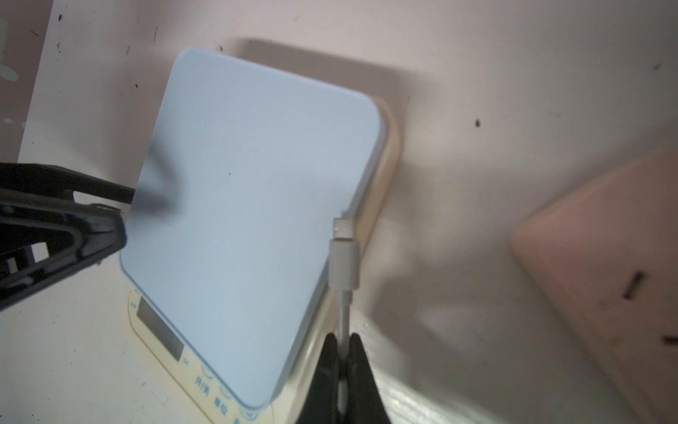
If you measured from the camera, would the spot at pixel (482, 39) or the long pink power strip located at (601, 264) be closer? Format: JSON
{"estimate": "long pink power strip located at (601, 264)"}
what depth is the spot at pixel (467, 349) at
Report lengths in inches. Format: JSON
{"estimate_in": 3.8}
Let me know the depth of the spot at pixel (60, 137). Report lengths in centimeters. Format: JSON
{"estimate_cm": 24.8}
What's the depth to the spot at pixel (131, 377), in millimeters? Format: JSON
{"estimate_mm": 178}
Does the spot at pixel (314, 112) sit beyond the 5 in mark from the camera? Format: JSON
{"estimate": false}
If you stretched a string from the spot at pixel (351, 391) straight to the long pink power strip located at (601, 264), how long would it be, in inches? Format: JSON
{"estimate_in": 2.9}
